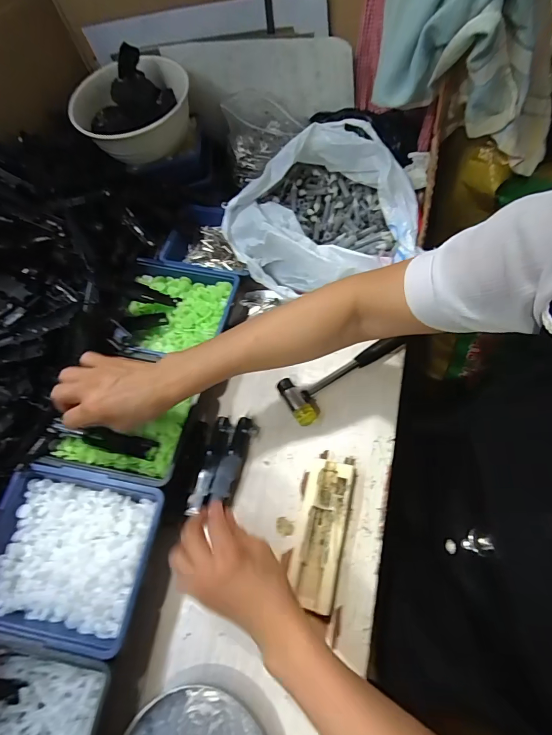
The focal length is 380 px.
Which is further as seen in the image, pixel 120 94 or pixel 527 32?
pixel 120 94

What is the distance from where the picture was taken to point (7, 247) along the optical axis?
44.8cm

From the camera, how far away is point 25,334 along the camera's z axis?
0.446m

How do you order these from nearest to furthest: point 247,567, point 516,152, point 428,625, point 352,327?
1. point 247,567
2. point 352,327
3. point 516,152
4. point 428,625

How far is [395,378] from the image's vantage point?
18.49 inches

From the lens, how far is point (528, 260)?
225 millimetres

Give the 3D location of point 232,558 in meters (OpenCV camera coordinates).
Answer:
(-0.036, 0.154, 0.316)

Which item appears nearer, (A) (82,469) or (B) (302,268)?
(A) (82,469)

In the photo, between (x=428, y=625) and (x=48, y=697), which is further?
(x=428, y=625)

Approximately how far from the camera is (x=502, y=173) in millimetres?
431

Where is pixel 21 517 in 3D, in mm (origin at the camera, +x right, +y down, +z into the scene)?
(-267, 156, 408)

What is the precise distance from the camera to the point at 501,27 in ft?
1.048

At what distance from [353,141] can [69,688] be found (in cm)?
66.6

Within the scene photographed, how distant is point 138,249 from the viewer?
52.3cm

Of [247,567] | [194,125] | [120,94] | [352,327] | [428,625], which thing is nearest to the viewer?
[247,567]

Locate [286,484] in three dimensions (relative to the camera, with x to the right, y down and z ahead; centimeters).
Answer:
(1.2, 13.2, 44.1)

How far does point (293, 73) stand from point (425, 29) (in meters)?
0.214

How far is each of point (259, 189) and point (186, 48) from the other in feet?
0.738

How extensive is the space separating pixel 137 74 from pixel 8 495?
56.8 cm

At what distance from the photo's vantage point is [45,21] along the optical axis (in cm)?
50.6

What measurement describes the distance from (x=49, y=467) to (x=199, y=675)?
25.7cm

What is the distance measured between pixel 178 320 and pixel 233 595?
1.111ft

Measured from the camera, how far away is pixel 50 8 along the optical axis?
50.3 cm
